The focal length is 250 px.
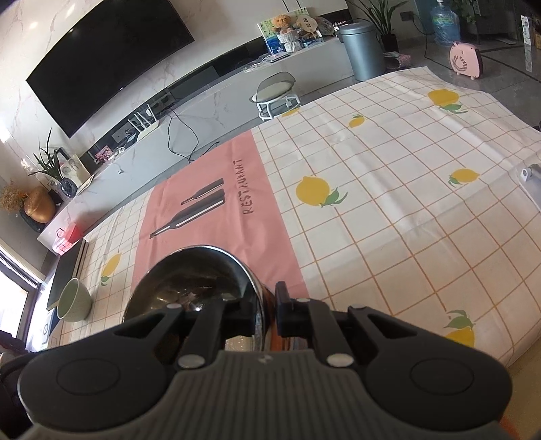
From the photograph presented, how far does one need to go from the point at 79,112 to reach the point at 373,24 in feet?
7.109

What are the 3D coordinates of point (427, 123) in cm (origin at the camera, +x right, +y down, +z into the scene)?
(28.1, -18.2, 35.0)

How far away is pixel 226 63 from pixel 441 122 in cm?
172.8

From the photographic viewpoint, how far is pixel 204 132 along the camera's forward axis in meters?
1.652

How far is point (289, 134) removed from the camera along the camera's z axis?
494 millimetres

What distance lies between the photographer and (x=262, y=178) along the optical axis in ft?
1.423

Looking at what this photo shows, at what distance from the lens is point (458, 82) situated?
104.8 cm

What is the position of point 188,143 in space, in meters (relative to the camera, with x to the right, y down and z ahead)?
(-0.560, -0.606, 1.677)

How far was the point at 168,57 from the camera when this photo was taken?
1.423 meters

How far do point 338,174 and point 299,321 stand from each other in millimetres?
311

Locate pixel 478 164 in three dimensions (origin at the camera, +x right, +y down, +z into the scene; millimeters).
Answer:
(302, -91, 259)

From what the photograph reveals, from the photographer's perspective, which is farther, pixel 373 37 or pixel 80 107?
pixel 80 107

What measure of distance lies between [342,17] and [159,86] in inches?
60.20

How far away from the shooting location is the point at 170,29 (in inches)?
47.69

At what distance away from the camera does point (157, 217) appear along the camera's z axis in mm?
513

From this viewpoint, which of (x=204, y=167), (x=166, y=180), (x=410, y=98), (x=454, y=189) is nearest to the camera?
(x=454, y=189)

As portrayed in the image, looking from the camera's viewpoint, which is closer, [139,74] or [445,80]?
[445,80]

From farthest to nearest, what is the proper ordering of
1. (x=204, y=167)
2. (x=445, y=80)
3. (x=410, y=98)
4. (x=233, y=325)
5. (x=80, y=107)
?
(x=80, y=107)
(x=445, y=80)
(x=204, y=167)
(x=410, y=98)
(x=233, y=325)

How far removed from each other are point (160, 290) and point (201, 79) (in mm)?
1890

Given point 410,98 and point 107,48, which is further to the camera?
point 107,48

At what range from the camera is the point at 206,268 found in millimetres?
179

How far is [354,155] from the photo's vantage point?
0.375 m

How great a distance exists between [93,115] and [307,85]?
5.480ft
